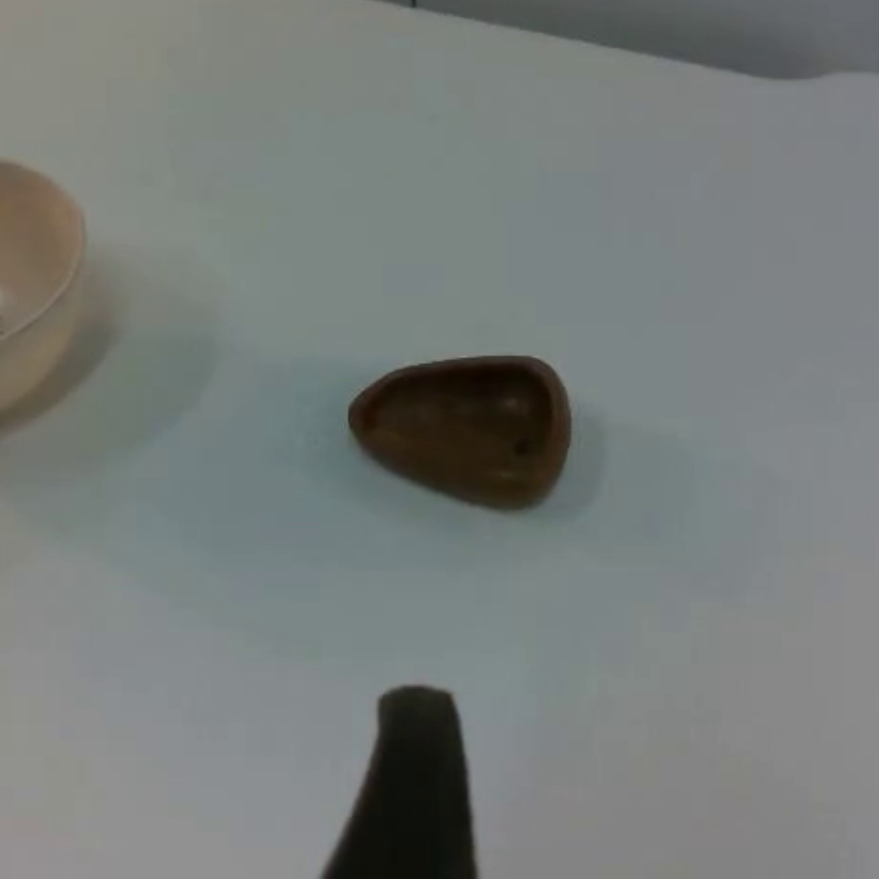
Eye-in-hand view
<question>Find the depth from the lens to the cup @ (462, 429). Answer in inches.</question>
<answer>20</answer>
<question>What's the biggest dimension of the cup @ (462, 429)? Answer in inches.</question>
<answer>4</answer>
